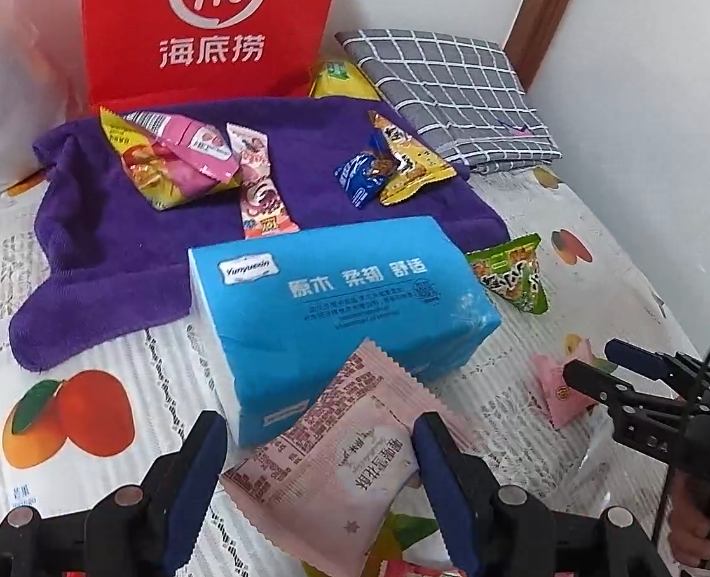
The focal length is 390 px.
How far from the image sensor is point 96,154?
0.872ft

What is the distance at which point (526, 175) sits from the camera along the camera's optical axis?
497mm

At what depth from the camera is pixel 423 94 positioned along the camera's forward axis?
429 millimetres

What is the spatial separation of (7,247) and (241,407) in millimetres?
231

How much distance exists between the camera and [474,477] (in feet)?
0.26

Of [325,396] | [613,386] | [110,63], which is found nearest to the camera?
[325,396]

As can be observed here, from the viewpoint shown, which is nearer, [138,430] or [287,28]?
[138,430]

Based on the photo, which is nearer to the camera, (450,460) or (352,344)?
(450,460)

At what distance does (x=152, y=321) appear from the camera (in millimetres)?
202

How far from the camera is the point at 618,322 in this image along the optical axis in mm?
349

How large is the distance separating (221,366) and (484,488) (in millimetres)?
123

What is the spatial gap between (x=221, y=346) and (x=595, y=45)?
2.459 ft

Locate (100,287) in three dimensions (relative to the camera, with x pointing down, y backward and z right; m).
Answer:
(-0.003, -0.172, -0.131)

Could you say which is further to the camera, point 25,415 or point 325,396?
point 25,415

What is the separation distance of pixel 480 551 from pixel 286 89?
0.40 m

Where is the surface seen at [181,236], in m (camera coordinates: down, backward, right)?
(-0.037, -0.250, -0.119)

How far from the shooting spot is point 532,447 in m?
0.23

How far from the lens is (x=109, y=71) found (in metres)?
0.24

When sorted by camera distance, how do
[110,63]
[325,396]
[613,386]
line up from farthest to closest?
[110,63] → [613,386] → [325,396]

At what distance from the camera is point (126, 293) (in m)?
0.18

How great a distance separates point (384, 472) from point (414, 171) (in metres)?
0.27

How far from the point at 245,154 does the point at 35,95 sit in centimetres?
19.4

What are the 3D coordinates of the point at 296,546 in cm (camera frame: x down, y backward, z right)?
(7.6, -9.6, -1.6)
